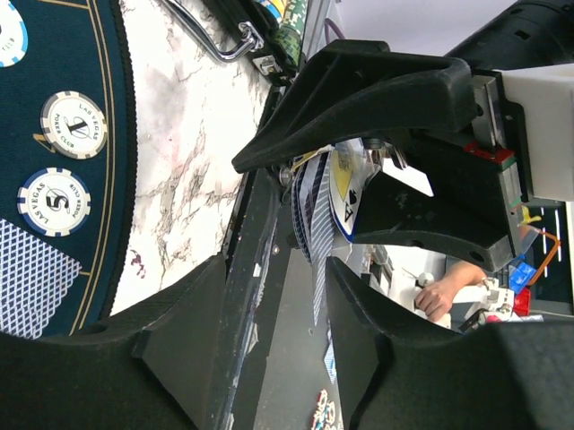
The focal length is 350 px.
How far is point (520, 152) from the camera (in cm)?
13.6
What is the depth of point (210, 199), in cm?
34.1
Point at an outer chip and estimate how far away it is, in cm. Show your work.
Position in the image: (55, 199)
Endpoints: (30, 177), (79, 227)
Span in pixels = sqrt((79 - 30)**2 + (227 - 177)**2) = 70 px
Real span ~ 3.8 cm
Depth = focal length * real span / span in pixels = 350 * 3.8 / 70 = 19.0 cm
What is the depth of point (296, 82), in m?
0.19
